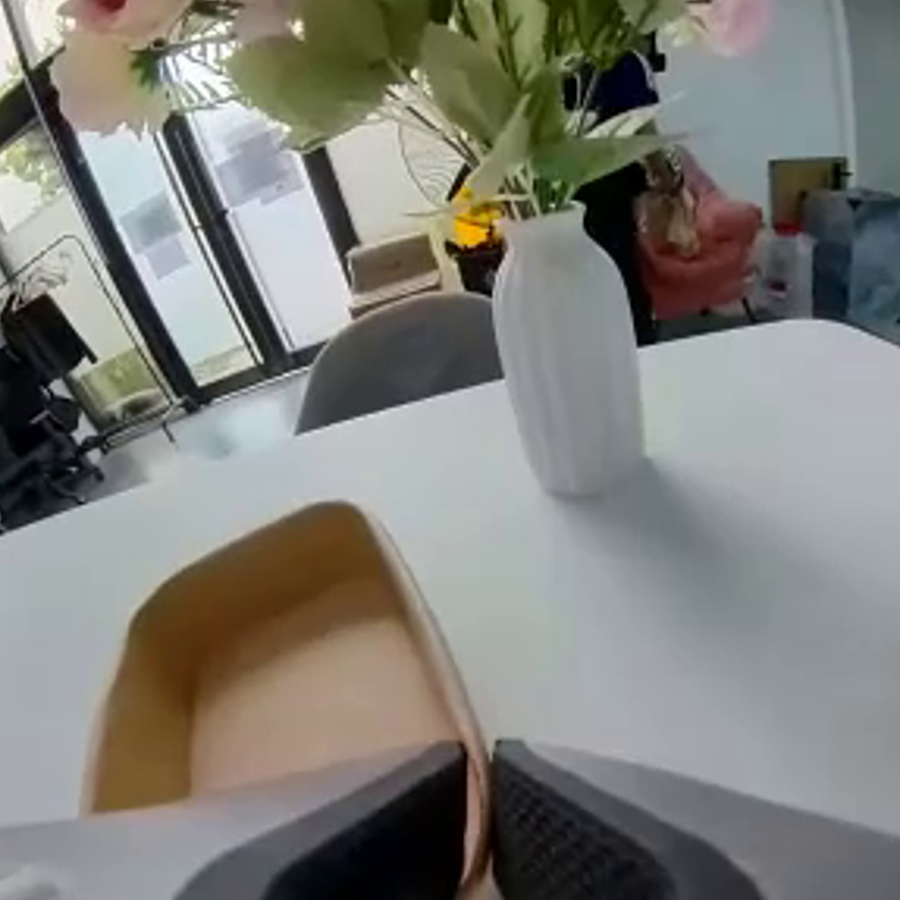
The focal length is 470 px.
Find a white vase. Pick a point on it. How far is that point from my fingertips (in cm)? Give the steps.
Where the fingertips would meet: at (448, 729), depth ≈ 10.7 cm
White vase: at (559, 293), depth ≈ 17.0 cm
Ahead = object depth - fingertip depth = 17.0 - 10.7 = 6.3 cm
Right of the fingertips ≈ 3.8 cm
Down from the fingertips ≈ -13.5 cm
Straight-line distance = √(ahead² + right² + down²) = √(6.3² + 3.8² + (-13.5)²) = 15.4 cm
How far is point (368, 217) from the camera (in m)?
2.709
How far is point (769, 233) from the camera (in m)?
2.054
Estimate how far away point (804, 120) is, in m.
2.112
